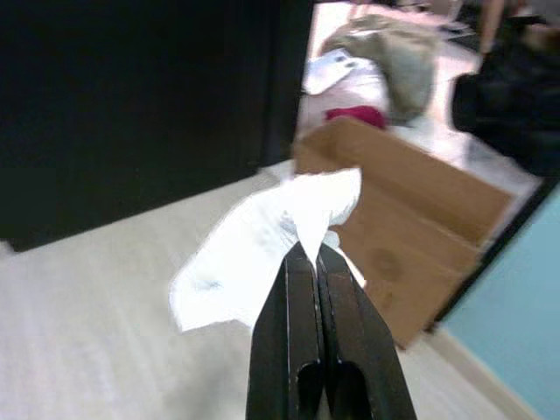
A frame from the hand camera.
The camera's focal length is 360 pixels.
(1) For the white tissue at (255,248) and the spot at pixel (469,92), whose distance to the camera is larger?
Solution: spot at pixel (469,92)
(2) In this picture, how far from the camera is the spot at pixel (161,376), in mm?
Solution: 748
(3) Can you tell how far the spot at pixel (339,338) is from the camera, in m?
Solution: 0.068
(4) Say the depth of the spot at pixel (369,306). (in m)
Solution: 0.079
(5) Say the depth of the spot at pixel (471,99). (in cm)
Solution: 90.4
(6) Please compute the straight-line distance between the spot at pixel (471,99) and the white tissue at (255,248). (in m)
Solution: 0.961
